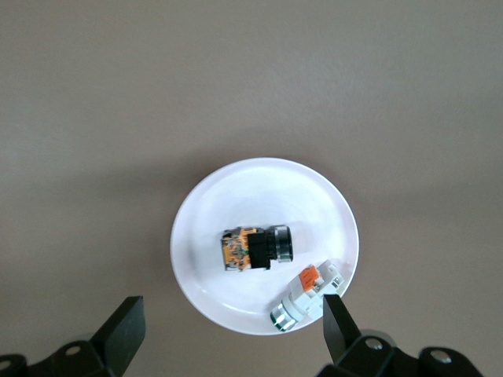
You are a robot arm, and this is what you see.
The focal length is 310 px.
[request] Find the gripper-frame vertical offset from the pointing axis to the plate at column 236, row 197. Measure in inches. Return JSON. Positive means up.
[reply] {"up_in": 1.4}
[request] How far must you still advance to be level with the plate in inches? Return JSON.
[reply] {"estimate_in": 5.8}
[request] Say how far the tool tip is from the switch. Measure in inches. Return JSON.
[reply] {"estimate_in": 4.9}
